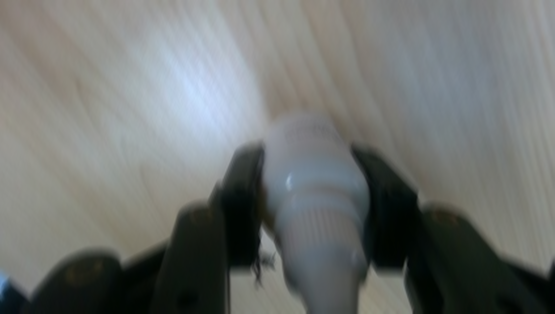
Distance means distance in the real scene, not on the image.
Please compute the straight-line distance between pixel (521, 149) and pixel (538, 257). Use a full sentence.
As the crow flies, pixel (521, 149) to pixel (538, 257) is 7.1 centimeters.
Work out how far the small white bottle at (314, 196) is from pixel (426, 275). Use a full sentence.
From the small white bottle at (314, 196) to pixel (426, 275) it is 3.1 centimeters.
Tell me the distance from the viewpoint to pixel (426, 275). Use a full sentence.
The camera depth at pixel (426, 275) is 6.6 centimeters.
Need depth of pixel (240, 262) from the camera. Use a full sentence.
The z-distance from the camera to pixel (240, 262) is 8.0 centimeters.
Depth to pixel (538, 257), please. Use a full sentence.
The depth of pixel (538, 257) is 15.8 centimeters.
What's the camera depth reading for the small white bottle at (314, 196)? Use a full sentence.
The distance between the lens and the small white bottle at (314, 196) is 7.0 centimeters.
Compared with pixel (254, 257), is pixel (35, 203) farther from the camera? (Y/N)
Y.
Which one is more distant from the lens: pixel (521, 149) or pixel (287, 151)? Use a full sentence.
Seen from the camera, of pixel (521, 149) and pixel (287, 151) the further one is pixel (521, 149).
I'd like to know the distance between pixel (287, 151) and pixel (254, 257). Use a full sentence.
The segment joining pixel (287, 151) and pixel (254, 257) has a length of 3.2 centimeters.
